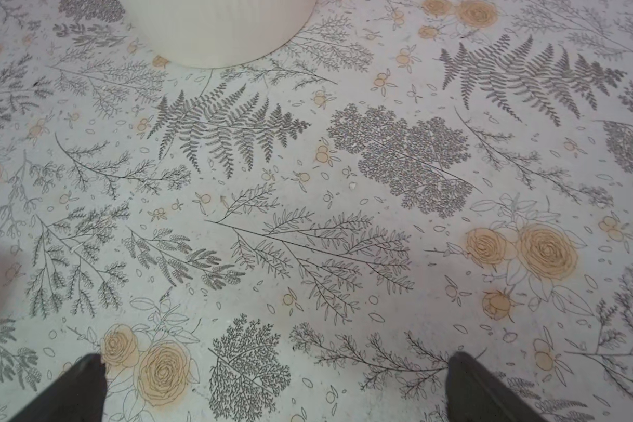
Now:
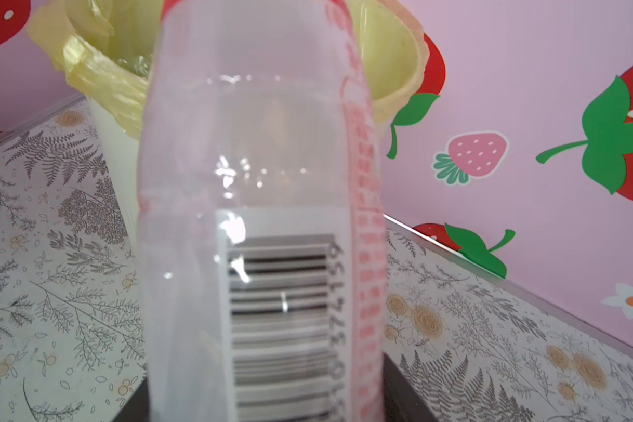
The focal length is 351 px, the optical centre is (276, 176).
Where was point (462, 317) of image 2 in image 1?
[527, 0]
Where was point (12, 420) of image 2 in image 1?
[52, 161]
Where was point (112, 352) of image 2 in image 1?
[127, 102]
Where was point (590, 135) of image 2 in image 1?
out of view
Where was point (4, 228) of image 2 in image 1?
[15, 32]
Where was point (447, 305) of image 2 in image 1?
out of view
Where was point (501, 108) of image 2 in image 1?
out of view
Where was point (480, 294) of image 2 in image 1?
out of view
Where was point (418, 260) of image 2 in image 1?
out of view
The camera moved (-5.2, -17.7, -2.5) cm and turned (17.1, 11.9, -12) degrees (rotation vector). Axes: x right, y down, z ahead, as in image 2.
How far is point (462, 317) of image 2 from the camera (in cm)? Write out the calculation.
Match in image 1: (527, 0)
Lens distortion: small, but non-square pixels can throw off triangulation
Depth by eye ≈ 46.6 cm
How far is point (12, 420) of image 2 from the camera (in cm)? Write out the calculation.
Match in image 1: (52, 161)
Lens distortion: small, but non-square pixels can throw off triangulation
Depth by eye ≈ 31.3 cm
